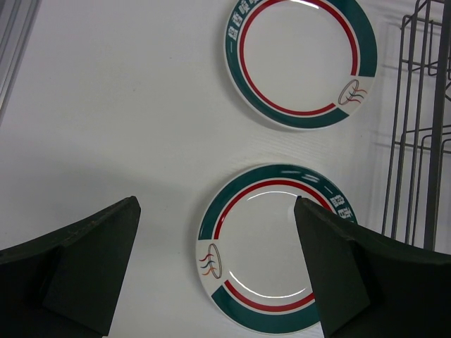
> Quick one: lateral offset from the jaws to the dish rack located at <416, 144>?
right: 218 mm
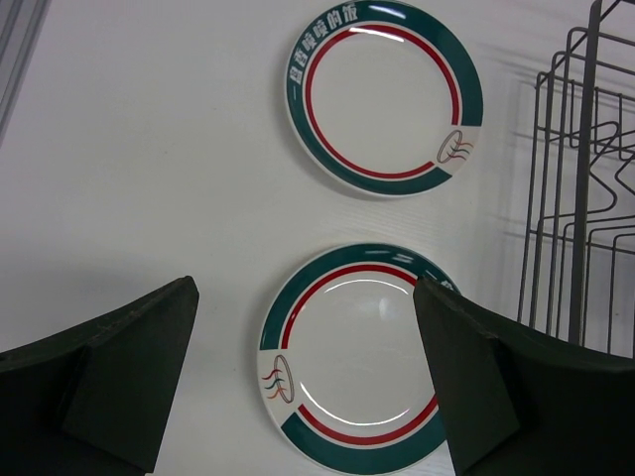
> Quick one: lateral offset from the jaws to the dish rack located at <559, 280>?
right: 251 mm
